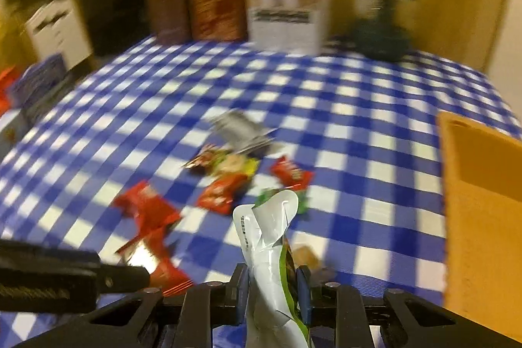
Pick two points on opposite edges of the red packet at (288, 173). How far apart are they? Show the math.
Actual span ≈ 4.0 cm
Endpoints: (273, 164), (308, 184)
Apparent span = √((308 − 273)² + (184 − 164)²) = 40 px
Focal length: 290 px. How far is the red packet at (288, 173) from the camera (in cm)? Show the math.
Depth = focal length × actual span ÷ apparent span = 290 × 4.0 ÷ 40 = 29.0 cm
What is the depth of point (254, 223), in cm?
15.1
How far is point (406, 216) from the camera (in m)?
0.253
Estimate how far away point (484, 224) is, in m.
0.241
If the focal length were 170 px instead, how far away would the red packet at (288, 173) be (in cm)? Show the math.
Depth = focal length × actual span ÷ apparent span = 170 × 4.0 ÷ 40 = 17.0 cm
